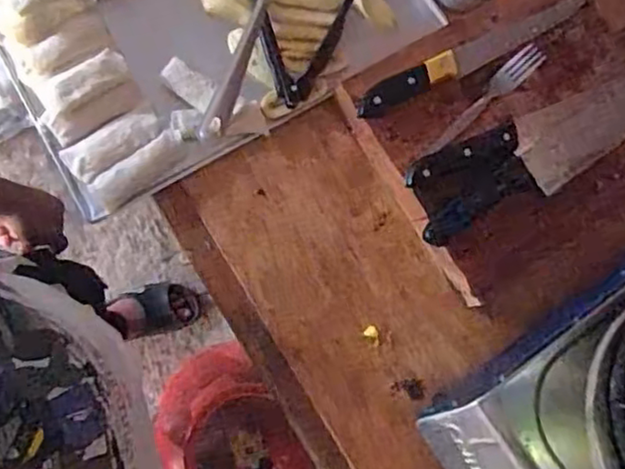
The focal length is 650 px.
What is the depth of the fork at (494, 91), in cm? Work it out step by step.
Opposite edges: (423, 155), (540, 48)
Physical size ≈ 16.2 cm
Size in the image = √((540 − 423)² + (155 − 48)²) = 159 px
Distance from the camera = focal length × physical size / size in the image = 650 × 16.2 / 159 = 66.2 cm
